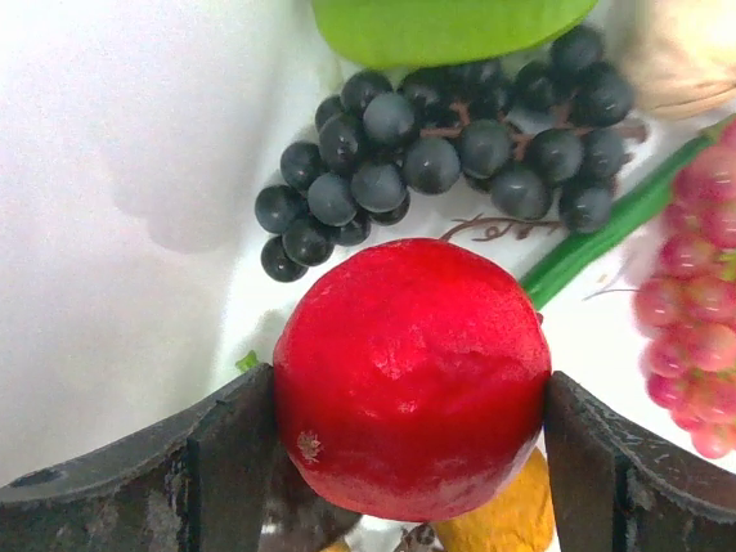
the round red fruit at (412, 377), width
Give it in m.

Probably around 0.064m.

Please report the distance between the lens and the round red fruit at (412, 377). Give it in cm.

I'd say 11.8cm.

